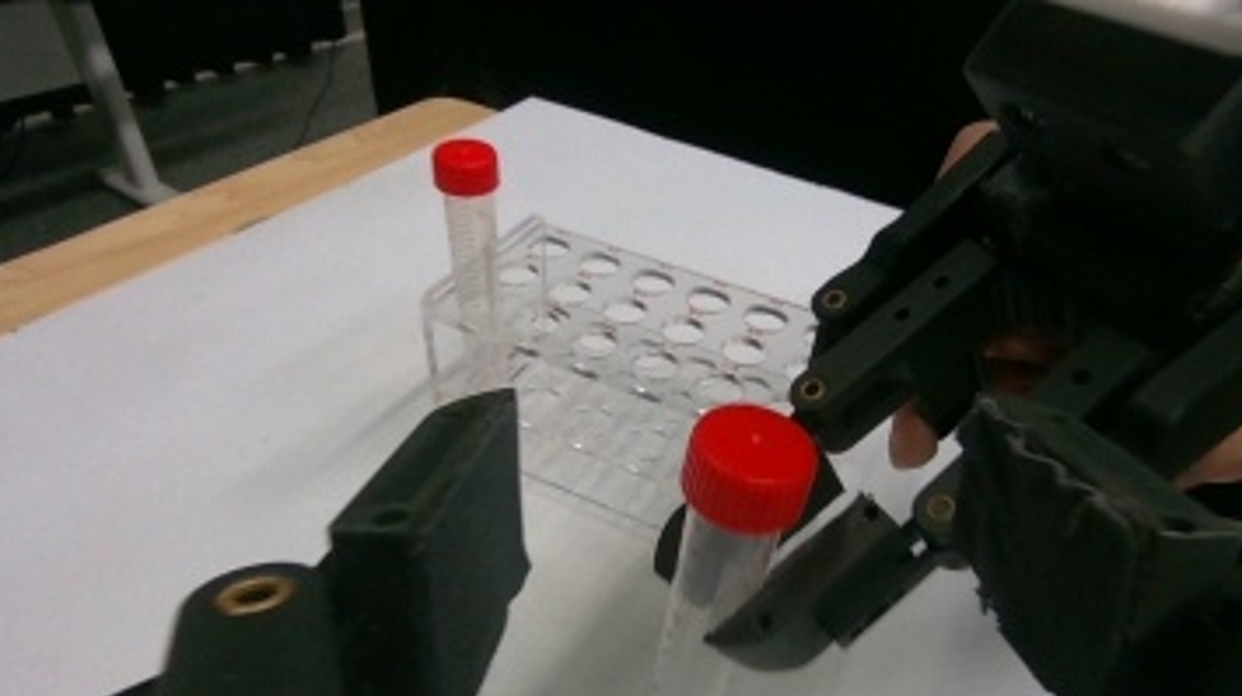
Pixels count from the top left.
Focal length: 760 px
Work out how far the red cap @ <750, 452> is from the camera's viewpoint. (in inches) No need to be exact. Number only.
Answer:
5
